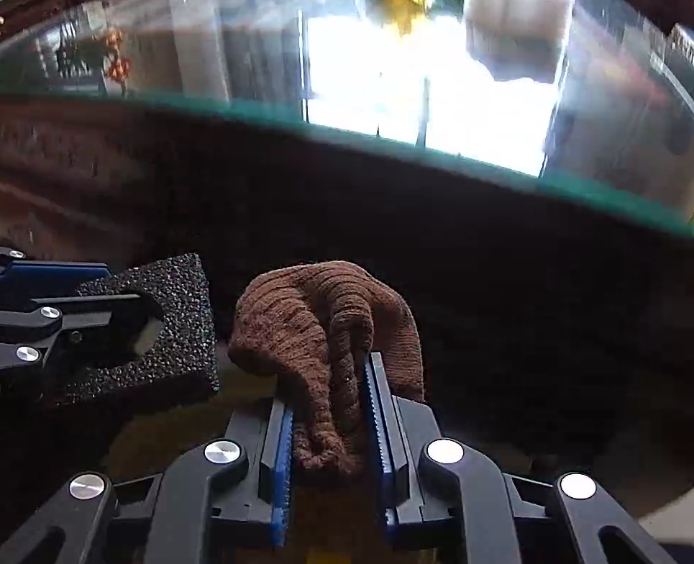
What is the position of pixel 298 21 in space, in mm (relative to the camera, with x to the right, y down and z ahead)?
(-44, -246, 365)

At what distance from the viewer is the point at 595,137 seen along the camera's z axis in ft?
0.74

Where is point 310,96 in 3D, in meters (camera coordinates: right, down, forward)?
(-0.021, -0.110, 0.245)

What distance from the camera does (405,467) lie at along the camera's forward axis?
3.05 inches

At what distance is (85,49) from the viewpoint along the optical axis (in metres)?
0.35

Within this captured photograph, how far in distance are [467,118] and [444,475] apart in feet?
0.68

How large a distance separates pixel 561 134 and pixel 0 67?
57.5 centimetres

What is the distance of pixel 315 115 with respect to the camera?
22.7 cm

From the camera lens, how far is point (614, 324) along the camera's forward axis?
0.825 ft

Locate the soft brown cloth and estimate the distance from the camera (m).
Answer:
[329, 330], 0.117 m

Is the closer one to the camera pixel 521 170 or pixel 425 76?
pixel 521 170

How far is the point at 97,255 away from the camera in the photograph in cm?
43.0

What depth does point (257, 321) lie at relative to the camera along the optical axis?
11.4cm

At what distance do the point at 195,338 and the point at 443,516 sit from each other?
0.360ft

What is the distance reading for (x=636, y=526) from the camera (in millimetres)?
55

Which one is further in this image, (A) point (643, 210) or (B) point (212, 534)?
(A) point (643, 210)

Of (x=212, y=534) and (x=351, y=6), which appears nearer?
(x=212, y=534)
